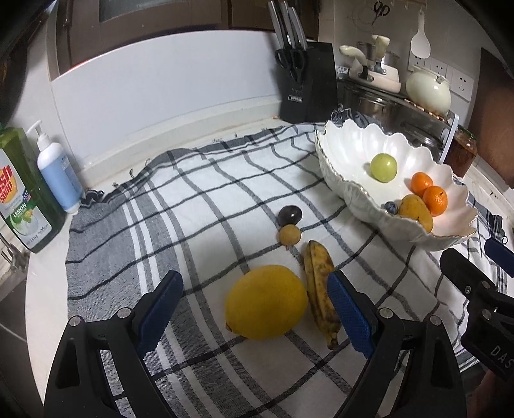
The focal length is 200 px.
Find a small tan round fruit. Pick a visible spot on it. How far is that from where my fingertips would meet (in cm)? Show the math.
Where the fingertips would meet: at (254, 269), depth ≈ 13.1 cm
Small tan round fruit: at (289, 235), depth ≈ 19.6 cm
Forward = object depth − fingertip depth = 19.6 − 13.1 = 6.5 cm
Right of the fingertips ≈ 3.6 cm
Down from the fingertips ≈ -1.7 cm
Straight-line distance = √(forward² + right² + down²) = √(6.5² + 3.6² + (-1.7)²) = 7.6 cm
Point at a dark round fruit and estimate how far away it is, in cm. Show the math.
Position in the image: (289, 215)
Edges: (278, 217), (302, 213)
Apparent size = √((302 − 278)² + (217 − 213)²) = 24 px
Actual size ≈ 2.7 cm
Distance from the camera = focal length × actual size / apparent size = 200 × 2.7 / 24 = 22.5 cm
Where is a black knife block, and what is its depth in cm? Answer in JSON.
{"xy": [313, 100], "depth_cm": 39.5}
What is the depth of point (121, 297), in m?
0.160
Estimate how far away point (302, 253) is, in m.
0.200
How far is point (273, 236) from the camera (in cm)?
21.7
